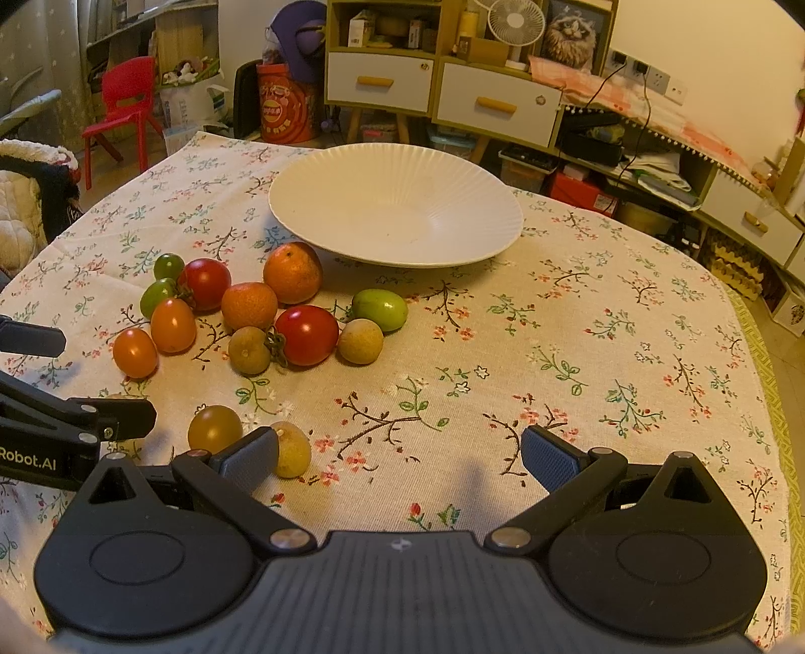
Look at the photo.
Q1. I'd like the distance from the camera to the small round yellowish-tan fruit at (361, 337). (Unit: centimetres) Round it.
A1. 21 cm

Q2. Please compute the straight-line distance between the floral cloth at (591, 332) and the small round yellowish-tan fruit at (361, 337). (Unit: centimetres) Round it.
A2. 17 cm

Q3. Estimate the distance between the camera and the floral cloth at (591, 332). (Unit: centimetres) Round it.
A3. 25 cm

